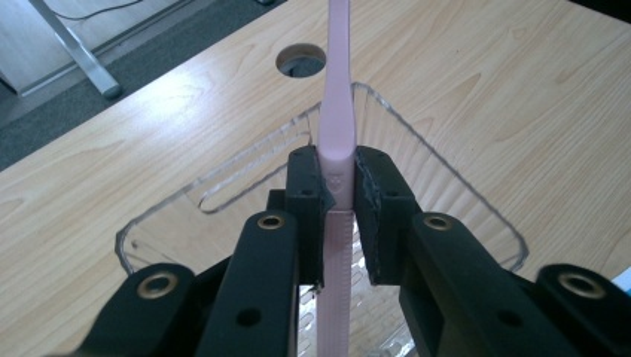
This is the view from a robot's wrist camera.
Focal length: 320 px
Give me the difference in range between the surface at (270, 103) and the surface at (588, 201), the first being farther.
63 mm
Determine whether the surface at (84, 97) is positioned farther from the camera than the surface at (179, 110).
yes
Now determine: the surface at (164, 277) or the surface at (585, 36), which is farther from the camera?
the surface at (585, 36)
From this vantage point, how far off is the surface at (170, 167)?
259 mm
